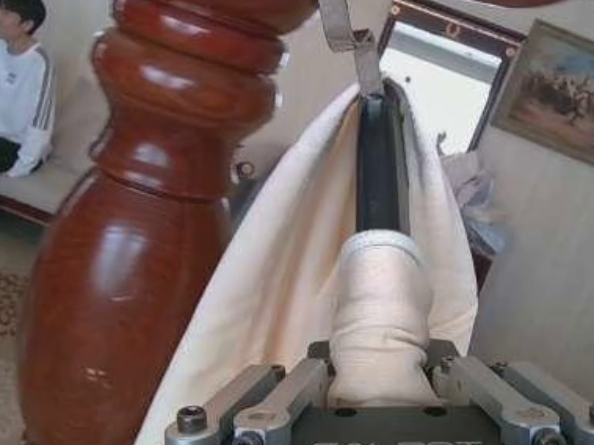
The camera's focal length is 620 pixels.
Input: What is the Euclidean distance between the red wooden post at (154, 187) and the spot at (397, 7)? Roughly is fine.
Output: 3.2m
Input: Could you figure out which of the spot at (455, 11) and the red wooden post at (154, 187) is farther away?
Output: The spot at (455, 11)
Input: How much farther than the spot at (154, 259) is the spot at (566, 36) from the camera? Roughly is fine.
Output: 2.9m
Input: Tell me if the spot at (456, 79) is farther away than the spot at (188, 231). Write 1 for yes and 0 for no.
Output: 1
Input: The spot at (334, 82) — depth? Roughly is fine.
Output: 3.3m
Input: How far is the spot at (397, 7) from where the picture was taken? Roughly is fine.
Output: 3.2m
